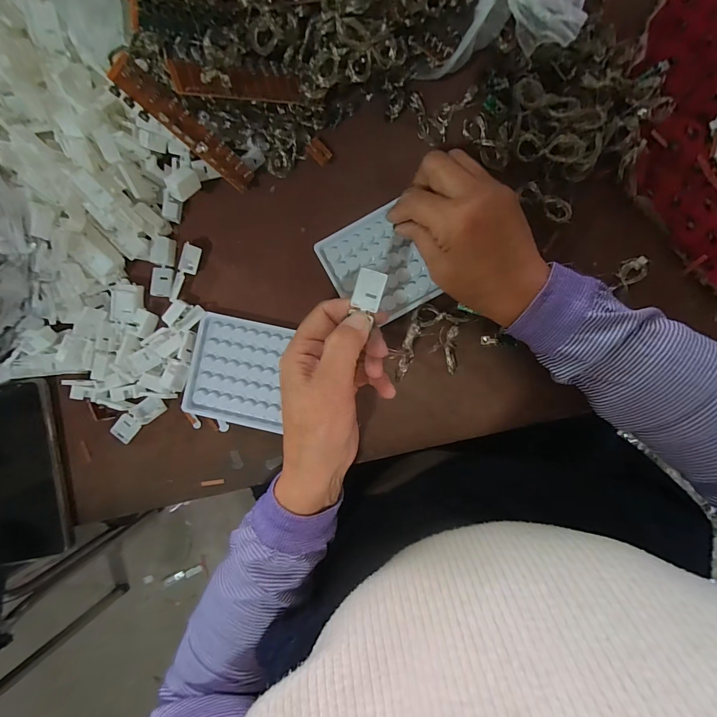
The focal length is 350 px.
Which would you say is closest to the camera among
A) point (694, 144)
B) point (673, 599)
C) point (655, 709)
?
point (655, 709)

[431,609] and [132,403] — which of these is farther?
[132,403]

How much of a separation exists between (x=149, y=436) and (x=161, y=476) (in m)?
0.040

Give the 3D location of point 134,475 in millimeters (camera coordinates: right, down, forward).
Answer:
(-214, 112, 334)

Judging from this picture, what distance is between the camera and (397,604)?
221mm

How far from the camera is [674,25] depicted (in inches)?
12.08

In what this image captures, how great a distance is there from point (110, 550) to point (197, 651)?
1061 mm

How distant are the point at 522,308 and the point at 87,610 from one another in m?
1.411

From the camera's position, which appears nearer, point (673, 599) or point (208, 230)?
point (673, 599)

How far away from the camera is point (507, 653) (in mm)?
185

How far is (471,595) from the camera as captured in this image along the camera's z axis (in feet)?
0.711

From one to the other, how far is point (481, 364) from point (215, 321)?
0.251 m

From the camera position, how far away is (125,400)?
0.325 meters

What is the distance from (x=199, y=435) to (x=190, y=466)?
0.030 m

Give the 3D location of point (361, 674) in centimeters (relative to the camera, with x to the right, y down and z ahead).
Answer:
(0.2, 17.6, 19.4)

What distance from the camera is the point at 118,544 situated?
106.4 cm

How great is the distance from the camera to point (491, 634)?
19.4 centimetres

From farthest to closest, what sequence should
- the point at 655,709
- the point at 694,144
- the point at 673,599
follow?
the point at 694,144
the point at 673,599
the point at 655,709

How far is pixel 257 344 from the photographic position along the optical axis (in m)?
0.326

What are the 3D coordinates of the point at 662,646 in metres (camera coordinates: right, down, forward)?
(0.146, 0.139, 0.168)

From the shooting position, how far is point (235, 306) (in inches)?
12.92

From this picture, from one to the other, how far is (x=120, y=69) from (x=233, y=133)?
0.284ft
